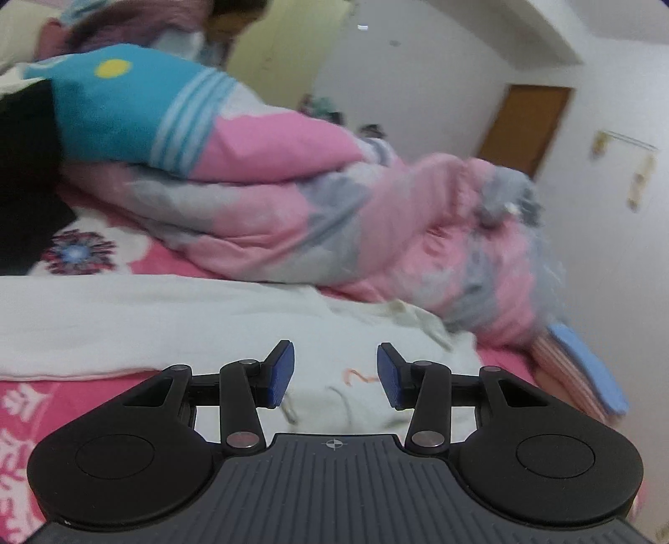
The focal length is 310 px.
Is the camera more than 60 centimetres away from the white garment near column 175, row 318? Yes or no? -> no
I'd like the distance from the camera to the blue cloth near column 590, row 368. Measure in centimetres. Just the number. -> 50.2
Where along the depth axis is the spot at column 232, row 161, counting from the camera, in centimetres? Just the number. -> 42.6
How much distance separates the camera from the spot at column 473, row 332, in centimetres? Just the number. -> 60.9
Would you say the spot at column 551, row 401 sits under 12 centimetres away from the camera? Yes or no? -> yes
